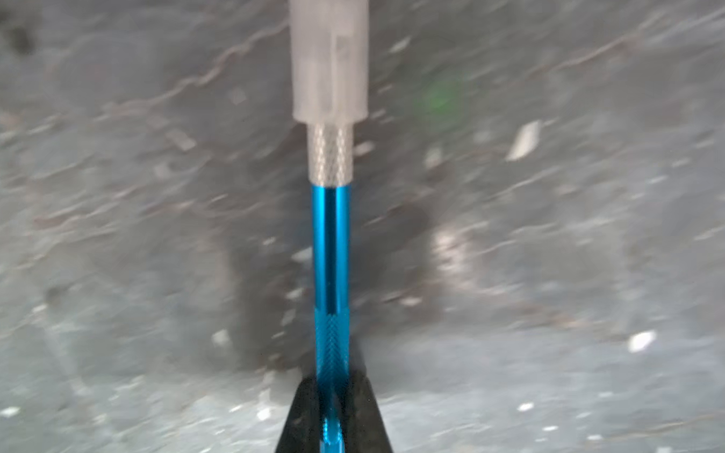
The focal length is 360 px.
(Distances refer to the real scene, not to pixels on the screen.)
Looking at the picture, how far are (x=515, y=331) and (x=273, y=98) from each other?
76 mm

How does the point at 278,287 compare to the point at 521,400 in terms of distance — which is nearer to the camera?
the point at 278,287

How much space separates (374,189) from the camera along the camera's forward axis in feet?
0.243

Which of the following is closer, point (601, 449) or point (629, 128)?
point (629, 128)

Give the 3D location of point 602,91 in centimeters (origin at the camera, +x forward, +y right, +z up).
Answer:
(6.9, 4.4, 2.4)

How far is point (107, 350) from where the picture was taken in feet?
0.288

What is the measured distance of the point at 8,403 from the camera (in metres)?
0.094

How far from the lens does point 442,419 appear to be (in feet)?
0.348

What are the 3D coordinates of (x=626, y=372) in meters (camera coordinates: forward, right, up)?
(0.102, 0.068, -0.035)

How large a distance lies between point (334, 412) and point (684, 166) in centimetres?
9.0

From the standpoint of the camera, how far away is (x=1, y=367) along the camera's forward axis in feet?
0.288

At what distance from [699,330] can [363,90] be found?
3.92 inches

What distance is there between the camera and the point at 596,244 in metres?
0.084

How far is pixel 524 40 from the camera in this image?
0.209 ft

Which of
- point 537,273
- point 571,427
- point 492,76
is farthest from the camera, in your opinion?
point 571,427

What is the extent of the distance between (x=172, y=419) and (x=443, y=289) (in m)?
0.081

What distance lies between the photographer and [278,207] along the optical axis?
2.92 inches

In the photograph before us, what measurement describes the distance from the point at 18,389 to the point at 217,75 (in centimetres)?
9.7

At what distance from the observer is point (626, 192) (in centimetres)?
7.9

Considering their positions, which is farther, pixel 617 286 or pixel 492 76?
pixel 617 286

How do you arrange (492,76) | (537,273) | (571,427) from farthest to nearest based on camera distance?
(571,427)
(537,273)
(492,76)

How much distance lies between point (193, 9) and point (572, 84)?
0.068 metres

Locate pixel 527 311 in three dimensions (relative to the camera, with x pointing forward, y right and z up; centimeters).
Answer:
(9.1, 3.9, -1.9)
